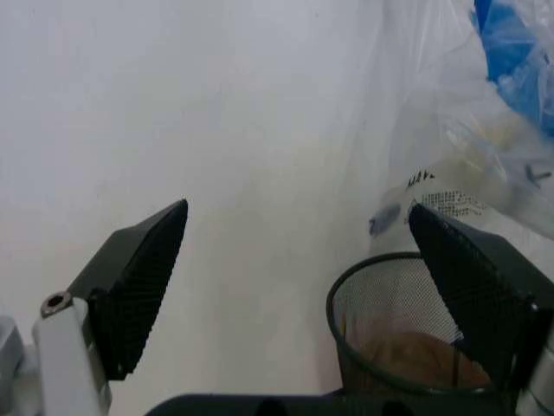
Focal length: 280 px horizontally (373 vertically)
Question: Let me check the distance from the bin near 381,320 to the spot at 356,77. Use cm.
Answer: Approximately 31.3 centimeters.

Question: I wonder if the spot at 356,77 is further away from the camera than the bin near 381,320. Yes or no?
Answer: No

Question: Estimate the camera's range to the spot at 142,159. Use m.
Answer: The camera is 0.386 meters from the spot at 142,159.

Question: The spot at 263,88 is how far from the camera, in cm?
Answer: It's about 40.3 centimeters away.

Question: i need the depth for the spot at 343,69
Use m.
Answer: Maybe 0.423 meters.

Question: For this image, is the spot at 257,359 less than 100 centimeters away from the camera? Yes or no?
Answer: Yes

